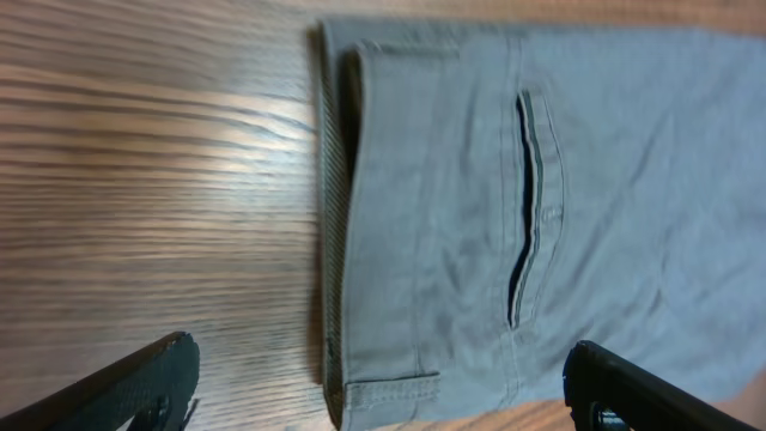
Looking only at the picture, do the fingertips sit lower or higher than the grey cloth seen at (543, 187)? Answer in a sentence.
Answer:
The fingertips are lower in the picture.
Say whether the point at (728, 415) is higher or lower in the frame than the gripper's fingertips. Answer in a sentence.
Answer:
In the frame, the point at (728, 415) appears lower than the gripper's fingertips.
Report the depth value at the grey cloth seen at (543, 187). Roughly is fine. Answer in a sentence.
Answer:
It's about 20 centimetres away.
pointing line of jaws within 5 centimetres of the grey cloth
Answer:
No.
